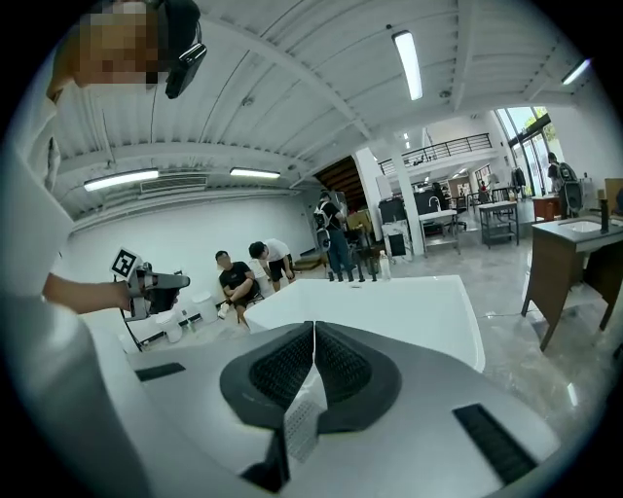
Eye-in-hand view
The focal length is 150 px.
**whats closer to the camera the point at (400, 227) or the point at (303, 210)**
The point at (400, 227)

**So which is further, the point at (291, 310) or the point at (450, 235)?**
The point at (450, 235)

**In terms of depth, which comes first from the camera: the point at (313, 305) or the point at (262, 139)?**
The point at (313, 305)

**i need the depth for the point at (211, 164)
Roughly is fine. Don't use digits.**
Two hundred twenty centimetres

